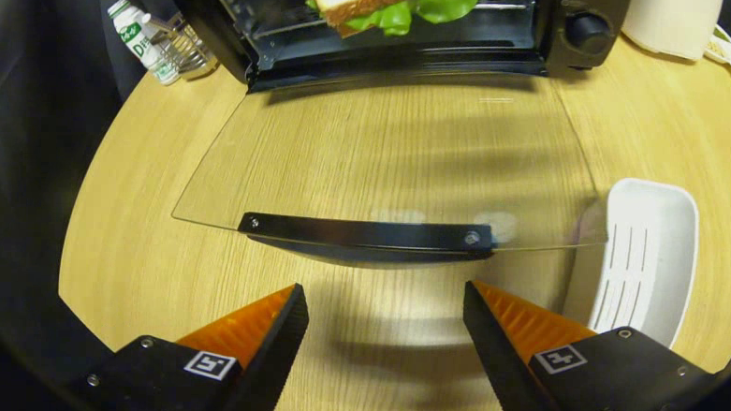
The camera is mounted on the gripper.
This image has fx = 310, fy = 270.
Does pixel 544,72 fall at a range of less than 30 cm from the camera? Yes.
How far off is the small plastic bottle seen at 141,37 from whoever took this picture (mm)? 258 mm.
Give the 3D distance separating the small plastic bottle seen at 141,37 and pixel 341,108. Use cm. 31.5 cm.
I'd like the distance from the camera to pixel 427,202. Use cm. 19.0 cm.
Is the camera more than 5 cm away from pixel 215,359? Yes.
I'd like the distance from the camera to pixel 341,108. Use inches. 9.1 in.
